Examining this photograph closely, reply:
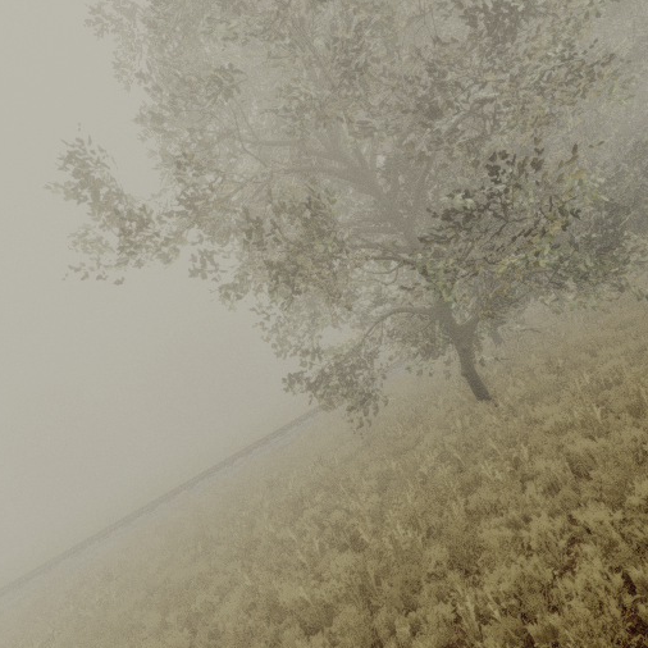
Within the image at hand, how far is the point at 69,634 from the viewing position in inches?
448

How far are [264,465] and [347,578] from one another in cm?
1316

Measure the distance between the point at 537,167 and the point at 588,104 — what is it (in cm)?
1341

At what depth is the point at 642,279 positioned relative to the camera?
1650cm

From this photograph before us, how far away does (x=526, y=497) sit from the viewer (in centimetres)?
663

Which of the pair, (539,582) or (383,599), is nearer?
(539,582)

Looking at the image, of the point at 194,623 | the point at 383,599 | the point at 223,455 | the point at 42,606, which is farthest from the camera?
the point at 223,455

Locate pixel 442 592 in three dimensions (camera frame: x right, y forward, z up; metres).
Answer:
(1.68, 5.84, -3.74)

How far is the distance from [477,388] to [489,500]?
5.00 metres

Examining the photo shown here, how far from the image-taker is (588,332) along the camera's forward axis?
43.8 ft

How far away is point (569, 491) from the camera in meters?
6.15

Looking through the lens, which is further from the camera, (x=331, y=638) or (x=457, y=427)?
(x=457, y=427)

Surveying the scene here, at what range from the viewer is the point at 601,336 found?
11.9 m

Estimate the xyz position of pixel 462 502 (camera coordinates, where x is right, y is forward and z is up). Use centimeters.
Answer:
(245, 718, -310)

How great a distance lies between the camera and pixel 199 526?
14343 millimetres

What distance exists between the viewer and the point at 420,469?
31.3 ft

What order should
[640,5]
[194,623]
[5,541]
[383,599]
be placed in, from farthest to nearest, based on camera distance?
[5,541] > [640,5] > [194,623] > [383,599]

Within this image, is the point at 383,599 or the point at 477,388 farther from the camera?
the point at 477,388

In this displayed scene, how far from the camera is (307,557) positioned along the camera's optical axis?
8594 millimetres
